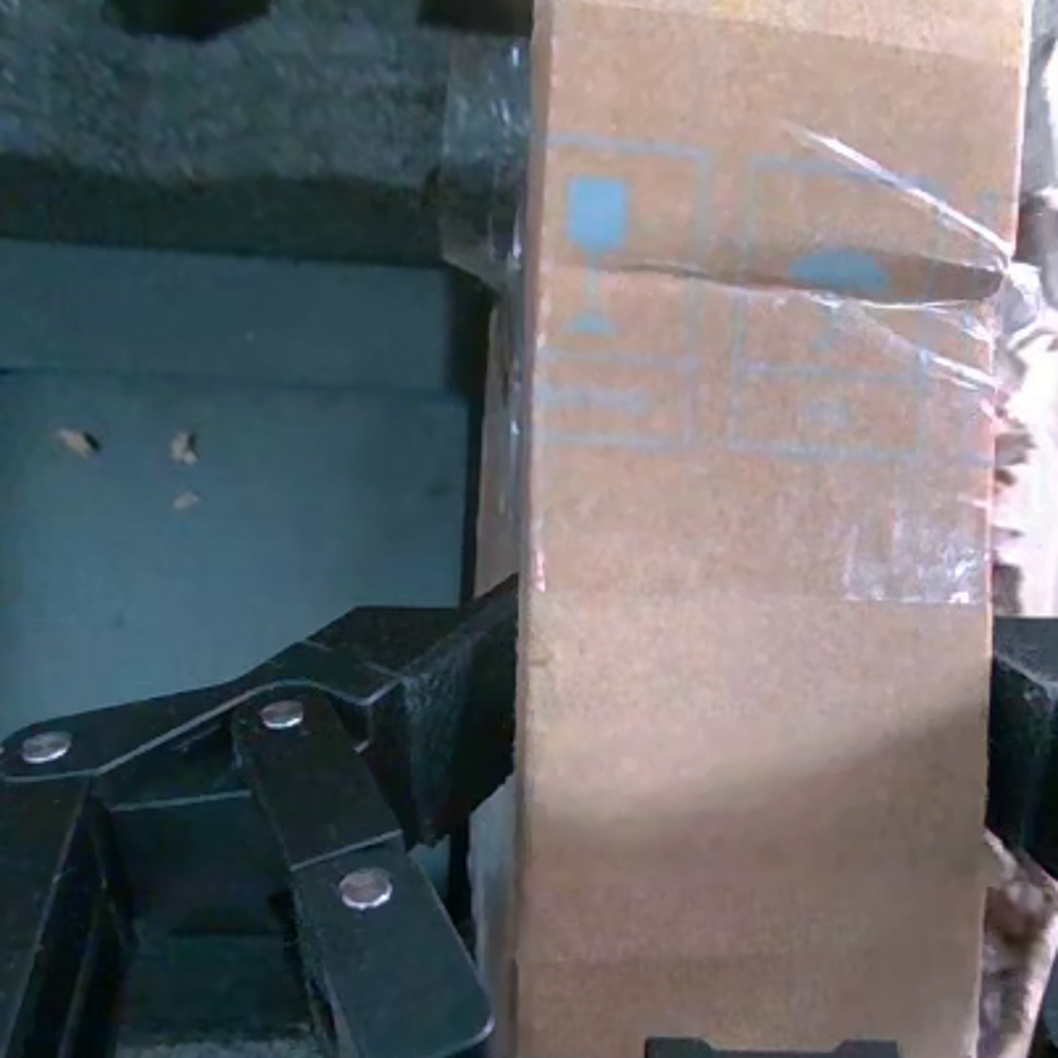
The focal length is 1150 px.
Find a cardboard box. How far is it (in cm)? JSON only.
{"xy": [777, 67], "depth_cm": 12.1}
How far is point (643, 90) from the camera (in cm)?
12.0
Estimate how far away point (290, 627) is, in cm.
37.8
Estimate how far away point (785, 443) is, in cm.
12.3
